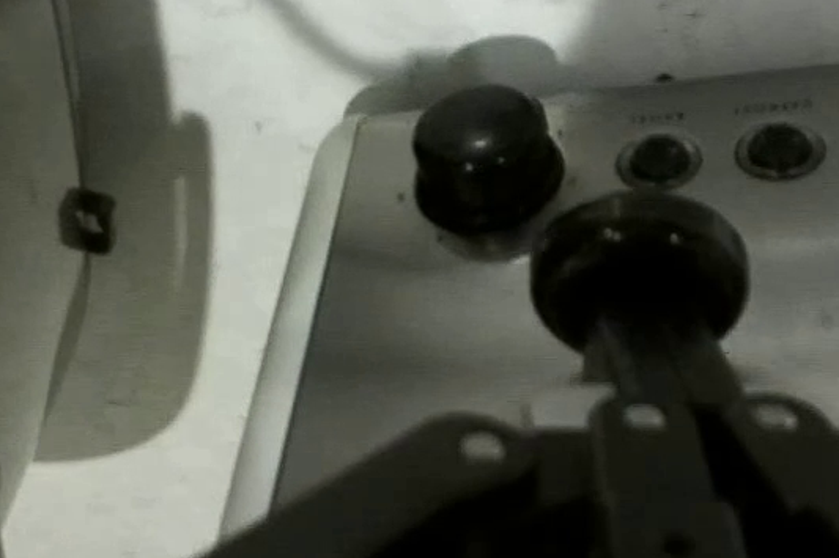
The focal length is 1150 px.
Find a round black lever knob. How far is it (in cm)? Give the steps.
Pixel: (639, 250)
Endpoints: (529, 276), (749, 259)
Size in the image = √((749 - 529)² + (276 - 259)²) = 221 px
True size ≈ 3.2 cm
Distance from the camera = focal length · true size / size in the image = 1150 · 3.2 / 221 = 16.7 cm
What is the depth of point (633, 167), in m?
0.220
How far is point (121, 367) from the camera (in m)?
0.385
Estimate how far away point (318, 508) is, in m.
0.109
